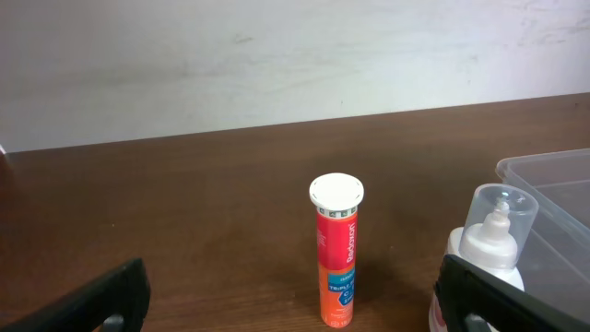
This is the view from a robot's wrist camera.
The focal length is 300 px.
If the robot's rightward approach in the camera view was meant to end in line with the white bottle at pixel 489,244, which error did it make, stopped short or overshot? -> stopped short
Suppose the white bottle at pixel 489,244 gets nudged to the right in the picture; would it end up more centred? -> no
Suppose the picture is rotated 270 degrees counterclockwise. Is the container at pixel 551,174 then in the top or bottom half? -> bottom
